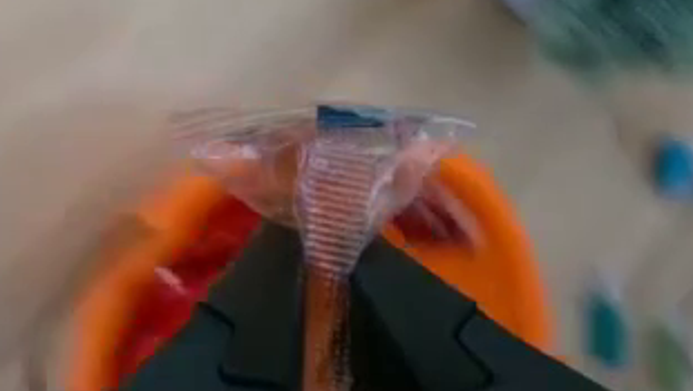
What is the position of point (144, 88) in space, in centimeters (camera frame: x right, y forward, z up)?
(-9.1, 31.4, 4.8)

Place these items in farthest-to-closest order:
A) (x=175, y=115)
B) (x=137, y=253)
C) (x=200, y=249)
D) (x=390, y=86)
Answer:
1. (x=390, y=86)
2. (x=175, y=115)
3. (x=200, y=249)
4. (x=137, y=253)

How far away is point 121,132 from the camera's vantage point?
31.1cm

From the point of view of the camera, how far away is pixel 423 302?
3.12 inches

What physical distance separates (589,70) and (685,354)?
254 mm

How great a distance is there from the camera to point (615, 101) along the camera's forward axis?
0.464 meters

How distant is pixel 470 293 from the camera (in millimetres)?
283

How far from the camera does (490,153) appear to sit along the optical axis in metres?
0.419

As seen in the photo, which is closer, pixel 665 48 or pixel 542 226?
pixel 665 48

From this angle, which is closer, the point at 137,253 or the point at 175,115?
the point at 137,253

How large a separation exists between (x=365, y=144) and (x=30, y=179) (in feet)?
0.764

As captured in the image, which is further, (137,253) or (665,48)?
(665,48)

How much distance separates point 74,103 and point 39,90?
0.053 feet

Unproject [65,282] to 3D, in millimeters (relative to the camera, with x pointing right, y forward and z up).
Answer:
(-122, 307, -38)

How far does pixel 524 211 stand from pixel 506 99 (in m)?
0.066

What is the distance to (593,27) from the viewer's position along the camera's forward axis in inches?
12.70

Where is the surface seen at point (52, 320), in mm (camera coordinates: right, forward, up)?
(-127, 306, -55)

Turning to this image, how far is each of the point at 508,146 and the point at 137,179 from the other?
21.4cm

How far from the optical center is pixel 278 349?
67 millimetres

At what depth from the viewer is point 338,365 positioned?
0.095 metres

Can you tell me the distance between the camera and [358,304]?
0.274ft

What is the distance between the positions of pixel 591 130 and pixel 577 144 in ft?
0.043

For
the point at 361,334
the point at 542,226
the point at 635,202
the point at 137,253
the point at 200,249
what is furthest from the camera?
the point at 635,202
